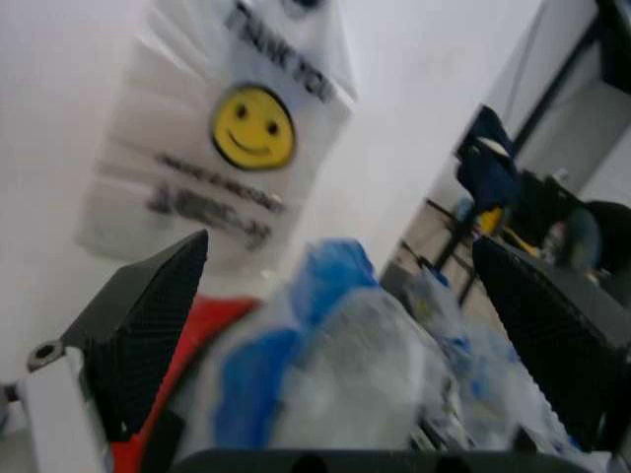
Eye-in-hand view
[request] From the camera, how far is the spot at column 475, row 411?
[reply] 0.938 meters from the camera.
[request] From the camera, how far is the spot at column 527, row 223?
[reply] 3.168 meters from the camera.
[request] From the camera, how far is the spot at column 411, row 113?
[reply] 0.590 meters from the camera.
[request] From the camera, how far is the spot at column 295, row 165?
[reply] 0.481 meters from the camera.
[request] From the camera, how far is the spot at column 60, row 235?
[reply] 0.357 meters from the camera.
[request] From the camera, how far is the spot at column 323, row 293?
[reply] 0.198 meters from the camera.
[request] i need the depth for the spot at column 409, row 422
[reply] The depth is 0.199 meters.
[request] Estimate, in the real 3D scene, the distance from the spot at column 295, row 165 to the spot at column 475, row 411.
[reply] I'd say 0.824 meters.
